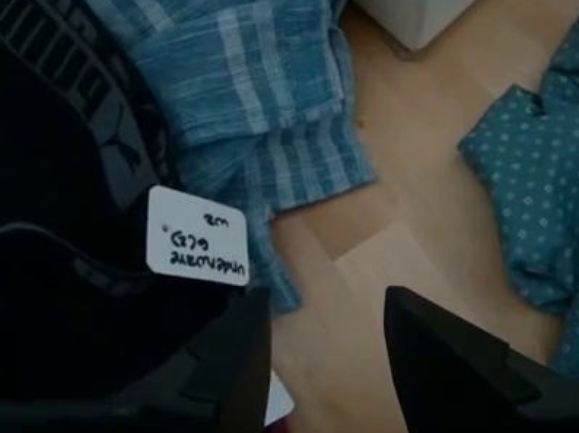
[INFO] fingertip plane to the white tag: 8.1 centimetres
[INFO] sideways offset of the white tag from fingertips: left 4.7 centimetres
